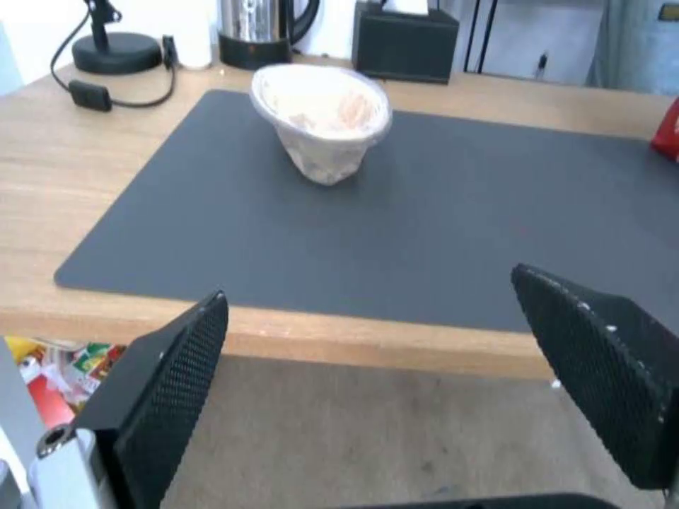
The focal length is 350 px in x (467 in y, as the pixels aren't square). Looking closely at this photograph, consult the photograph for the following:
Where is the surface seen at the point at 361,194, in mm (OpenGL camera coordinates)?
(25, 55, -389)

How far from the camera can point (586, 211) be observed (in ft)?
1.325

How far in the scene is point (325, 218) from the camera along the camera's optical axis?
1.147 ft

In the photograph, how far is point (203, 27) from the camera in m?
0.623

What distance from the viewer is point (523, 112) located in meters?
0.631

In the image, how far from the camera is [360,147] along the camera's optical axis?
13.18 inches

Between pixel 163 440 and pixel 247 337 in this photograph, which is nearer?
pixel 163 440

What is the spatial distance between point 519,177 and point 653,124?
42.4cm

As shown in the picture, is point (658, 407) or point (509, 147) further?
point (509, 147)

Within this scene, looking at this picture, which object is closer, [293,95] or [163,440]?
[163,440]

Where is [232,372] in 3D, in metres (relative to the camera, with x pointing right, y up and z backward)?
(-0.344, -0.274, -1.101)

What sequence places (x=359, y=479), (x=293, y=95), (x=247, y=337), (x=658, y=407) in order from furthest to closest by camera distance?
(x=359, y=479) → (x=293, y=95) → (x=247, y=337) → (x=658, y=407)

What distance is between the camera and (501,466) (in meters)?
1.031

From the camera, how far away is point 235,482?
890 millimetres

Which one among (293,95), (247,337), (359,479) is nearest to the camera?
(247,337)

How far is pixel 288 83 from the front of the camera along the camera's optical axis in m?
0.455

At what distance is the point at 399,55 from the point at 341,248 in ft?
1.610

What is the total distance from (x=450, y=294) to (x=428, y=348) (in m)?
0.057

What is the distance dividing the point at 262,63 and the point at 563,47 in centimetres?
268.7

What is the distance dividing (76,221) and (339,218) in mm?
244

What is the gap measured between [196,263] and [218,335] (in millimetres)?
192

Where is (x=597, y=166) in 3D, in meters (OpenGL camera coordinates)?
(0.370, 0.099, -0.488)

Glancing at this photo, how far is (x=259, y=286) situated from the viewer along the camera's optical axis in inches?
10.81
